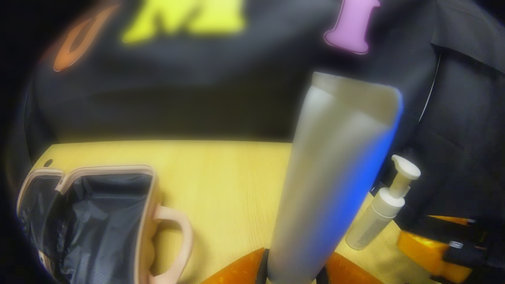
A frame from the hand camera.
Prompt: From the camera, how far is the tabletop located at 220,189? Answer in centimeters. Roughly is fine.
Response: Around 36 cm.

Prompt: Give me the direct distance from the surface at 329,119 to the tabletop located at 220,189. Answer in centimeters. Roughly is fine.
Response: Around 33 cm.

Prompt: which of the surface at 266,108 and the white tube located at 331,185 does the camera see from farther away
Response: The surface at 266,108.

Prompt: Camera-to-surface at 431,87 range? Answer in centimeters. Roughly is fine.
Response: Around 45 cm.

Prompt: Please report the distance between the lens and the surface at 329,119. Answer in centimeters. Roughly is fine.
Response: Around 6 cm.

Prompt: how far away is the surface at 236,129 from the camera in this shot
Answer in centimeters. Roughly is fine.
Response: Around 53 cm.

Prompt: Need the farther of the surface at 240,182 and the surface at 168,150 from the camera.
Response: The surface at 168,150.

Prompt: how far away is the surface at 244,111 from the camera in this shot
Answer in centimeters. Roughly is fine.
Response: Around 50 cm.

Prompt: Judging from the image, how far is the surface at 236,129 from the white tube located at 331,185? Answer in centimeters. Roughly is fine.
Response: Around 48 cm.

